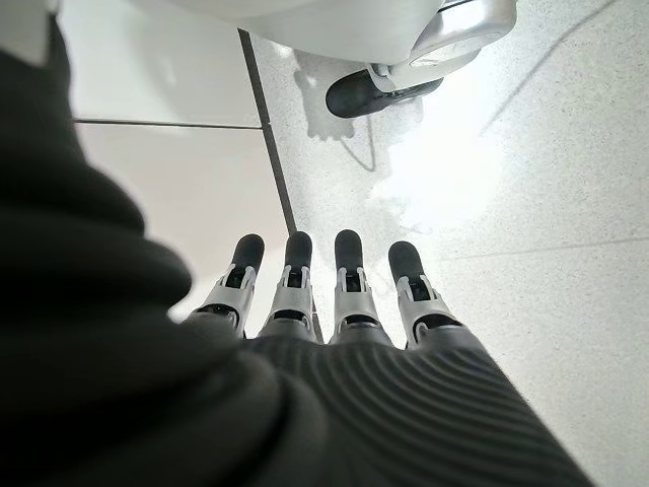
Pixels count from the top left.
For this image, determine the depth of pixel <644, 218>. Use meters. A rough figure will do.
Its depth is about 0.43 m.
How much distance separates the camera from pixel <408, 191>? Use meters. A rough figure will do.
Its depth is about 0.53 m.
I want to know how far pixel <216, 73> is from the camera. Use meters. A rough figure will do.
I'd estimate 0.38 m.
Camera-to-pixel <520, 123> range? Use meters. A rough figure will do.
Somewhere near 0.45 m.
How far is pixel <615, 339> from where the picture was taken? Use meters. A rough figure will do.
I'd say 0.49 m.
